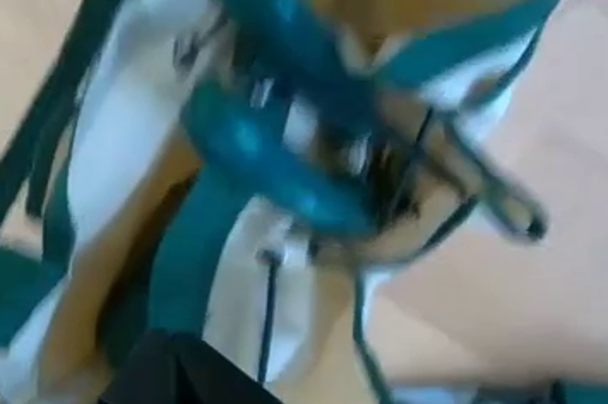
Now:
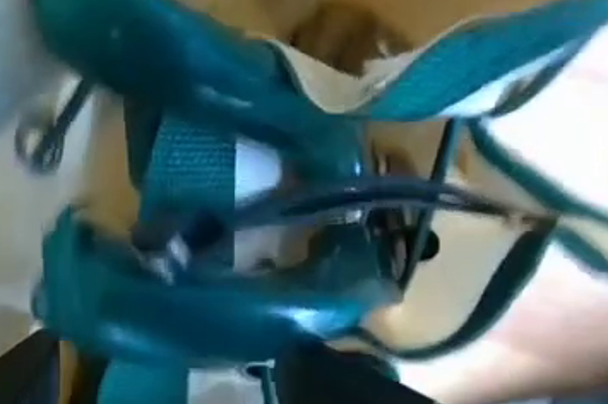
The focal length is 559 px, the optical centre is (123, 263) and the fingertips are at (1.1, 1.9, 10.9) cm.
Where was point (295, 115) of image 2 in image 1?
[332, 74]
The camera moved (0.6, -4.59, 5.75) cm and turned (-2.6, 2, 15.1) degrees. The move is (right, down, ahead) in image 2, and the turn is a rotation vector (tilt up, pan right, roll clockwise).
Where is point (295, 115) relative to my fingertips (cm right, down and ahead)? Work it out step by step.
Same point in image 1: (332, 74)
Lens distortion: small
Without the rotation = (332, 74) rotated by (2.6, -2, -15.1) degrees = (254, 2)
Disparity in y = 2 - 115 = -113 px
Pixels from centre = 2 - 263 = -261 px
Depth = (focal length · move down - pixels from centre · move ahead) / disparity = (559 · (-4.59) - (-261) · 5.75) / (-113) = (-2565.81 - (-1500.75)) / (-113) = -1065.06 / (-113) = 9.4 cm
Right of the camera = (x - centre x) · depth / focal length = (295 - 123) · 9.4 / 559 = 2.9 cm
Down from the camera = (y - centre y) · depth / focal length = (115 - 263) · 9.4 / 559 = -2.5 cm
From the fingertips = (right, down, depth) - fingertips = (2.9, -2.5, 9.4) - (1.1, 1.9, 10.9) = (1.8, -4.4, -1.5) cm
Between the fingers? no
